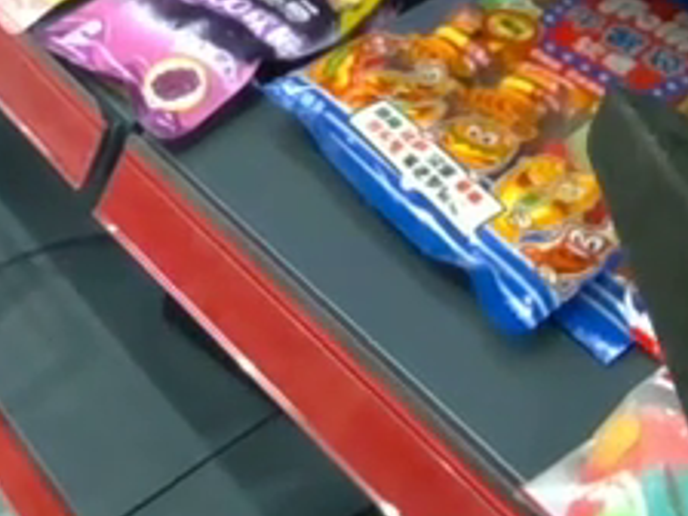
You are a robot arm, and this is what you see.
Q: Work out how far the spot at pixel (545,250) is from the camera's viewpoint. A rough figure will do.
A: It's roughly 41 cm from the lens.
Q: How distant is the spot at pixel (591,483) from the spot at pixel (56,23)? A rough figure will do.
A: Approximately 34 cm.
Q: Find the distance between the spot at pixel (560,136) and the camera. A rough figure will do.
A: Looks like 45 cm.
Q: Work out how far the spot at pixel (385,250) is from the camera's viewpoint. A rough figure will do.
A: That's 44 cm.
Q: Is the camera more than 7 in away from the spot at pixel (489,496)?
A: Yes.
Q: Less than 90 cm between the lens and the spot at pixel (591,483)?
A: Yes.
